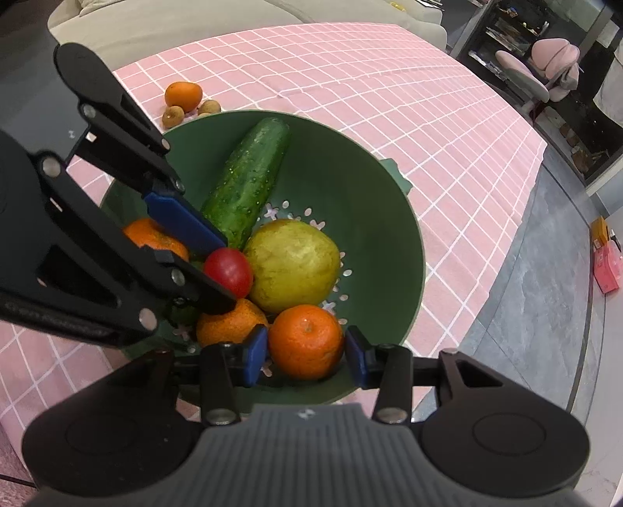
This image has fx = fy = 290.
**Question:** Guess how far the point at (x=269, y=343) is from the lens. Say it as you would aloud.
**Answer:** One hundred forty-four millimetres.

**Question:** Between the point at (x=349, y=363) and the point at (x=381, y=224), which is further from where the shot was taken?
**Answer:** The point at (x=381, y=224).

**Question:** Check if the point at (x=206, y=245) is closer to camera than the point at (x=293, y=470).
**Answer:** Nope.

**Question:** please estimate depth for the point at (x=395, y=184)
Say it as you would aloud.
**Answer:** One hundred eighty-four millimetres.

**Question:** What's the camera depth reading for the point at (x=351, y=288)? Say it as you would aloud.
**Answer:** Two hundred nineteen millimetres.

